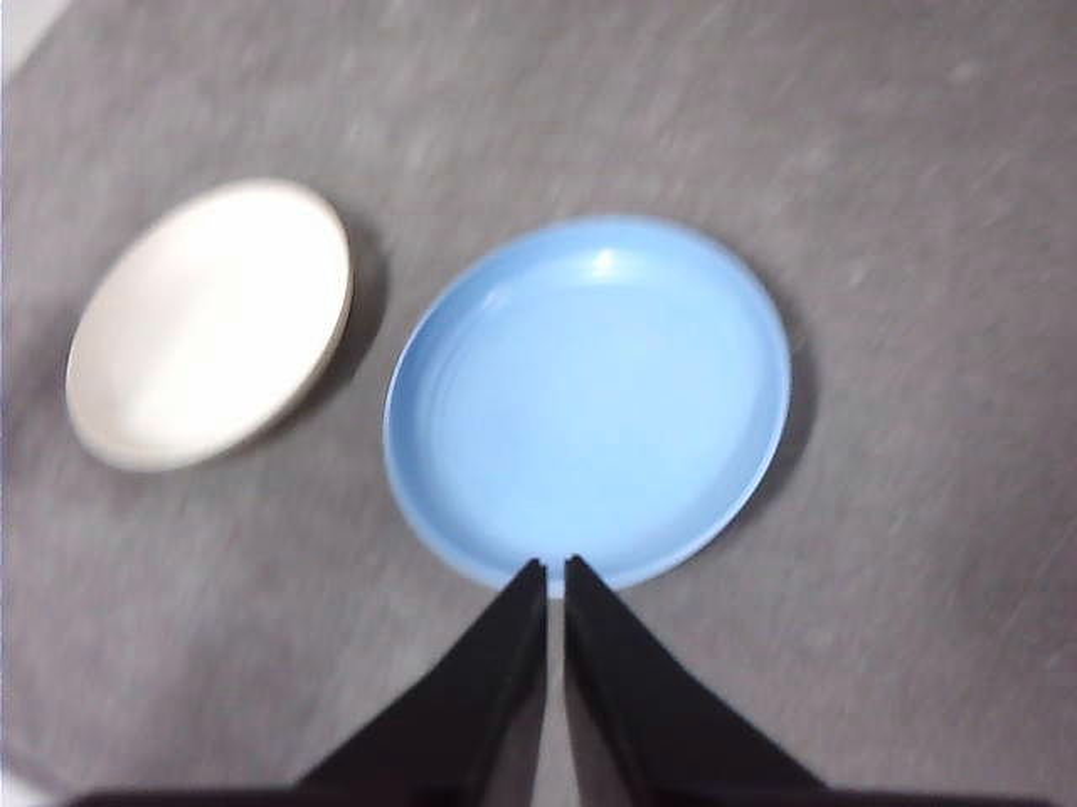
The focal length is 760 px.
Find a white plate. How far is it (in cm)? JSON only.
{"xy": [211, 318], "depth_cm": 48.9}
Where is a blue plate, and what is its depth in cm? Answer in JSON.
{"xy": [588, 397], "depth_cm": 38.3}
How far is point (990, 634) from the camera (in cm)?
29.0
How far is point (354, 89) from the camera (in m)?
0.556
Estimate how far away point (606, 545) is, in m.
0.347
